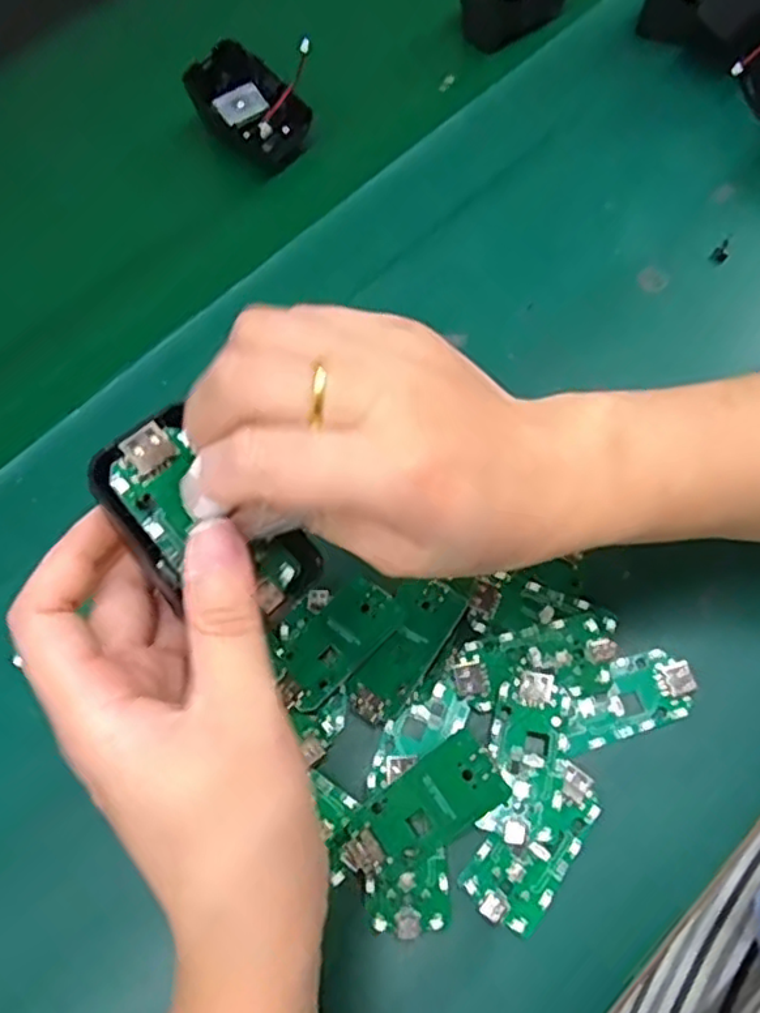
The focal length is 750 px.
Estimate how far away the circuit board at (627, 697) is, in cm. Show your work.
Edge pixels: (558, 734), (696, 685)
Physical size ≈ 6.0 cm
Size in pixels = √((696 − 558)² + (734 − 685)²) = 146 px
Depth = focal length × physical size ÷ size in pixels = 750 × 6.0 ÷ 146 = 30.8 cm
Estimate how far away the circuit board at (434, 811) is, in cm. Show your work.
Edge pixels: (341, 862), (488, 753)
Physical size ≈ 7.1 cm
Size in pixels = √((488 − 341)² + (862 − 753)²) = 183 px
Depth = focal length × physical size ÷ size in pixels = 750 × 7.1 ÷ 183 = 29.1 cm
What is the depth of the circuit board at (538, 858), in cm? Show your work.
Edge pixels: (572, 762), (485, 920)
Physical size ≈ 7.0 cm
Size in pixels = √((572 − 485)² + (920 − 762)²) = 180 px
Depth = focal length × physical size ÷ size in pixels = 750 × 7.0 ÷ 180 = 29.2 cm
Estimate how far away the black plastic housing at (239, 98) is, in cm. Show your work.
Edge pixels: (192, 63), (304, 149)
Physical size ≈ 8.1 cm
Size in pixels = √((304 − 192)² + (149 − 63)²) = 141 px
Depth = focal length × physical size ÷ size in pixels = 750 × 8.1 ÷ 141 = 43.1 cm
